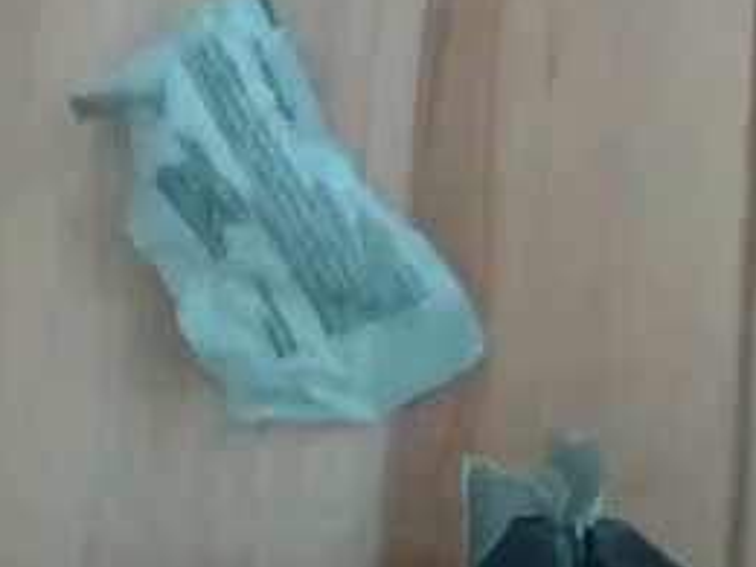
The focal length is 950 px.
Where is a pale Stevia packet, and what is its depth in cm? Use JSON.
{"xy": [327, 324], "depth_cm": 10.7}
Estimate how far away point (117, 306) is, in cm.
11.7
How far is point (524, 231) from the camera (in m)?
0.12
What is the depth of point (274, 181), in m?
0.11
